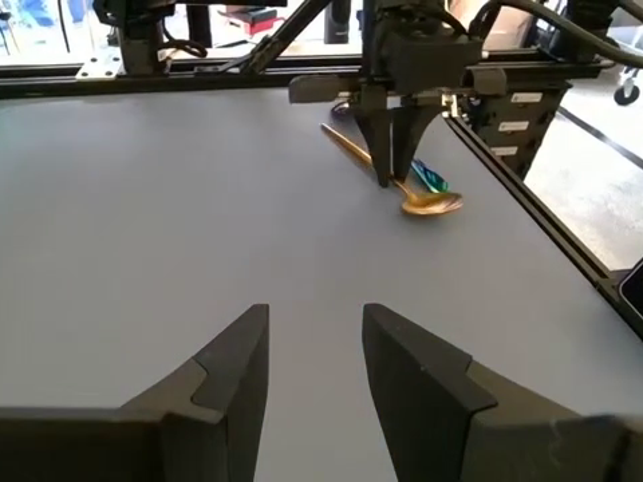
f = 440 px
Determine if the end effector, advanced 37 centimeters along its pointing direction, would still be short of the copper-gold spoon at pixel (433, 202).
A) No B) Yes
A) No
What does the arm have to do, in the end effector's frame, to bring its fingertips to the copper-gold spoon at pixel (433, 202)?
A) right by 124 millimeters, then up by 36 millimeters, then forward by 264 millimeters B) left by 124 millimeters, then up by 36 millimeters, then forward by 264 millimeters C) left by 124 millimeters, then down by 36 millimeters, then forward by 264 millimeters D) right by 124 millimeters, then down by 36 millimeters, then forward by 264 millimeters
D) right by 124 millimeters, then down by 36 millimeters, then forward by 264 millimeters
